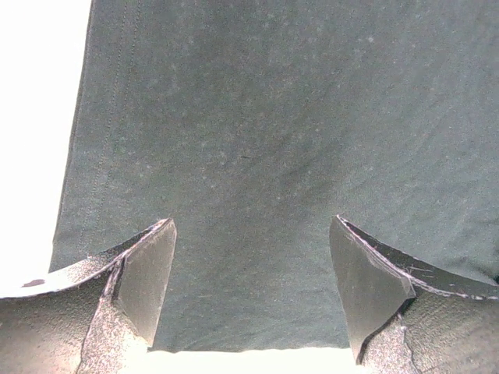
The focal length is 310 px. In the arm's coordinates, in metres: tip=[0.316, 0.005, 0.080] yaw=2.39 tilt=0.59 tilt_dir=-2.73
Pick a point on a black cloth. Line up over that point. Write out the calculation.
Black cloth: pixel (246, 121)
Spot straight below the gripper: (225, 182)
Offset right in the image ≈ 0.016 m
Offset up in the image ≈ 0.042 m
Image right, in the arm's axes = (cos(yaw), sin(yaw)) = (cos(2.39), sin(2.39)) = (-0.731, 0.683)
Image up, in the arm's axes = (-sin(yaw), cos(yaw)) = (-0.683, -0.731)
Move = offset right × image right + offset up × image up = 0.016 × (-0.731, 0.683) + 0.042 × (-0.683, -0.731) = (-0.040, -0.020) m
Goal = tip + move = (0.316, 0.005) + (-0.040, -0.020) = (0.276, -0.015) m
Length of the move = √((-0.040)² + (-0.020)²) = 0.045 m
Already lined up (within 0.02 m)? 0.045 ≥ 0.02, so no
